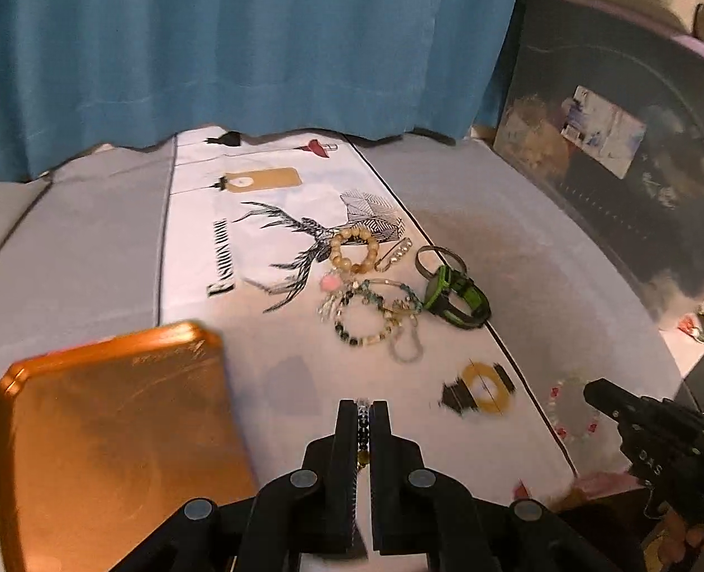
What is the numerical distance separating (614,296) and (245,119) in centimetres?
65.3

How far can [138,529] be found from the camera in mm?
161

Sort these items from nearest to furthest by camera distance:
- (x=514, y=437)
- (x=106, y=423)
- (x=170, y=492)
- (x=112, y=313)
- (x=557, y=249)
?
(x=170, y=492) < (x=106, y=423) < (x=514, y=437) < (x=112, y=313) < (x=557, y=249)

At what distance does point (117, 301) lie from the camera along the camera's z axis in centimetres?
29.4

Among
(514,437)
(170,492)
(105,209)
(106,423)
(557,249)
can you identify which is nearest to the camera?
(170,492)

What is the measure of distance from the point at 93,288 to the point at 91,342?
0.091 meters

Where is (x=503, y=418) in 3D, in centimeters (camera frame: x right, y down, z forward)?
(13.4, 11.4, 26.6)

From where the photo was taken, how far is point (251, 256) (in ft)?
1.182

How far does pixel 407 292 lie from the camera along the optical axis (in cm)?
35.5

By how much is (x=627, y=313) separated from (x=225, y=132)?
742 mm

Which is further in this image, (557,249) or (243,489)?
(557,249)

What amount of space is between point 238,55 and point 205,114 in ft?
0.459

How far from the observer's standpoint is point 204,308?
0.305 metres

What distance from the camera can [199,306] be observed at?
11.99 inches

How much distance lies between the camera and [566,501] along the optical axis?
0.694ft

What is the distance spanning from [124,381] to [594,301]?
0.563 metres

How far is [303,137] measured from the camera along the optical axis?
596 millimetres

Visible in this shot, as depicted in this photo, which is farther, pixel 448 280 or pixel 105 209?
pixel 105 209

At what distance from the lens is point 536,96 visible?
0.549 m

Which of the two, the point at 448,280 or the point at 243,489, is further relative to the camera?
the point at 448,280

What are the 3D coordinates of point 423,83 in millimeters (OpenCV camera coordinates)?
(124, -369, 534)

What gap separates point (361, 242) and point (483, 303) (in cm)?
15.6

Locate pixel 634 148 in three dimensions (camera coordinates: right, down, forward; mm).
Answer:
(434, -232, 369)
